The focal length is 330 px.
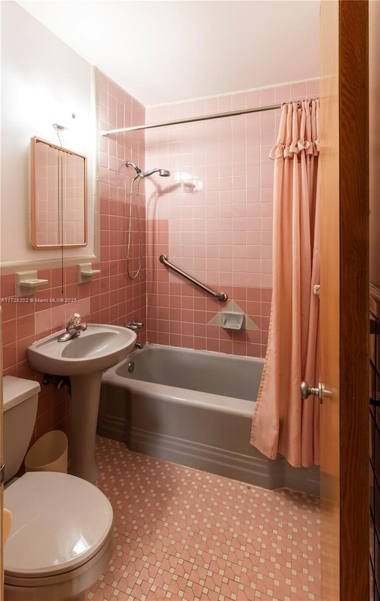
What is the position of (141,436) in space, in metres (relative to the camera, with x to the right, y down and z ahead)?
(-0.31, 0.87, 2.13)

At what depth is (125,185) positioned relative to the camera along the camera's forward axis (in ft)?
8.33

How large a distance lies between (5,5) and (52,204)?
2.88 feet

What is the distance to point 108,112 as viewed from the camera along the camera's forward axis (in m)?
2.29

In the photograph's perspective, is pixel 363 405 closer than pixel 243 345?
Yes

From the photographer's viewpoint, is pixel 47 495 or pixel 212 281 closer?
pixel 47 495

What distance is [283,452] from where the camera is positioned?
184 centimetres

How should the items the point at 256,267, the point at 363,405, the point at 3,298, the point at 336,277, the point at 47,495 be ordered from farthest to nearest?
1. the point at 256,267
2. the point at 3,298
3. the point at 47,495
4. the point at 336,277
5. the point at 363,405

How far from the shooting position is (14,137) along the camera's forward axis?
62.3 inches

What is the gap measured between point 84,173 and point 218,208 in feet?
3.40

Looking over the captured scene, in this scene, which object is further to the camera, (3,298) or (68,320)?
(68,320)

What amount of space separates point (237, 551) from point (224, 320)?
1.55 meters

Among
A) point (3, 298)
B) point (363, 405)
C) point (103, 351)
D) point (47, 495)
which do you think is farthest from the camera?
point (103, 351)

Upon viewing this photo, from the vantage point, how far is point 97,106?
2180mm

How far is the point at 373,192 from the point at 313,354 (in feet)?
3.73

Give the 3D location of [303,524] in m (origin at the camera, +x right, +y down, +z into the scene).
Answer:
(0.55, 1.09, 1.61)

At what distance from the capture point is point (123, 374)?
246 cm

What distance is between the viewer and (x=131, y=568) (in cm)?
139

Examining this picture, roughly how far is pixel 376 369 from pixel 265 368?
47.3 inches

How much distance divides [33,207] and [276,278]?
1335mm

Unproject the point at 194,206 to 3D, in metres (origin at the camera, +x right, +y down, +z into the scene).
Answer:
(0.04, -0.76, 2.69)

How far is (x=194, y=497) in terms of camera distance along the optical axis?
70.0 inches

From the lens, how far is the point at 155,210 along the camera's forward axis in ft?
9.27
